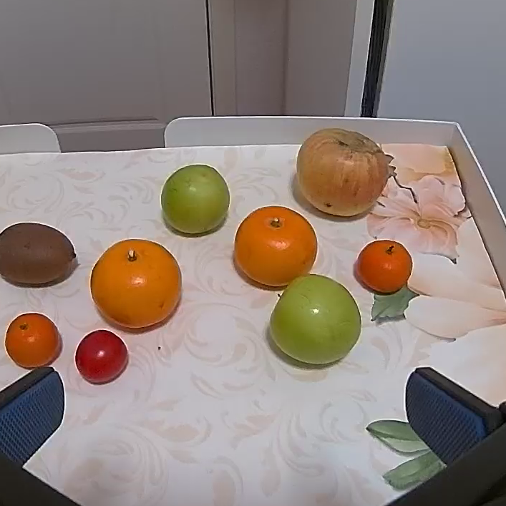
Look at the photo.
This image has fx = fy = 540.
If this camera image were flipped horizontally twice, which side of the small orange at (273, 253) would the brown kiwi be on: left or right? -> Left.
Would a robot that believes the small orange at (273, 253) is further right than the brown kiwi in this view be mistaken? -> No.
